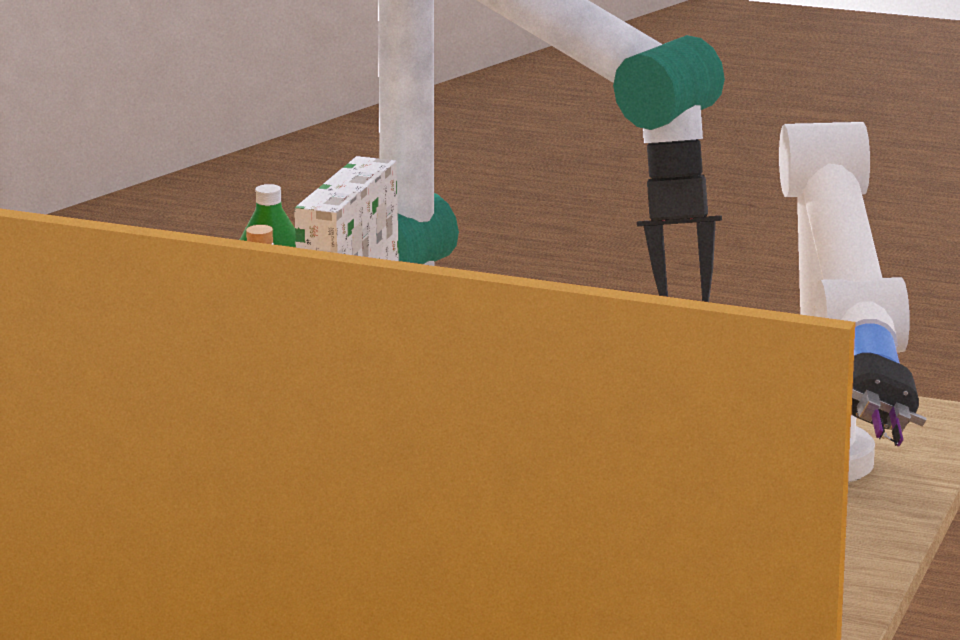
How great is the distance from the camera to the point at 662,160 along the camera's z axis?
130.96 inches

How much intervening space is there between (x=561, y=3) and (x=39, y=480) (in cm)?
87.9

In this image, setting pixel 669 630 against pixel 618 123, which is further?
pixel 618 123

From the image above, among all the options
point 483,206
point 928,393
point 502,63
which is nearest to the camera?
point 928,393

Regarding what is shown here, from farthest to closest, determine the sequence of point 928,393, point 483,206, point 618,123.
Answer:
1. point 618,123
2. point 483,206
3. point 928,393

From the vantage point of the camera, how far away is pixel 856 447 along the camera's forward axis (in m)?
3.319

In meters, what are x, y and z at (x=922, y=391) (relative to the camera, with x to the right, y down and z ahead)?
(0.846, 0.137, 5.359)

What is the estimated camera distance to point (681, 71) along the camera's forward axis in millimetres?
3298

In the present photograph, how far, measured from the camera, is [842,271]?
3199 millimetres

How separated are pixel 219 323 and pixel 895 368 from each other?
29.43 inches

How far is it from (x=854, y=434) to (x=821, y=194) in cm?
29.6

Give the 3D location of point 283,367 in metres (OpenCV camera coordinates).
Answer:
(-0.197, 0.048, 2.810)

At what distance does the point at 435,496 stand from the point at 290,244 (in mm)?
648

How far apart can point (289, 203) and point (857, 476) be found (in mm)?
3207

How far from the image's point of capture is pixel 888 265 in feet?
19.587

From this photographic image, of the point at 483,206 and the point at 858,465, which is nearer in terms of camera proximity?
the point at 858,465

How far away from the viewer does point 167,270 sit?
110.97 inches

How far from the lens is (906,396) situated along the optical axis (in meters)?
3.017

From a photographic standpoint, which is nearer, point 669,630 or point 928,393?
point 669,630

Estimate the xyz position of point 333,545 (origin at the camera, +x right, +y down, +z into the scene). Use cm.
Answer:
(-15.0, 23.1, 286.7)

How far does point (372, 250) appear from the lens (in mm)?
3362

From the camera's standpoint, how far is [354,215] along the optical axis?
3.292 metres

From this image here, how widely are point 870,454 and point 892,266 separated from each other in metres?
2.693
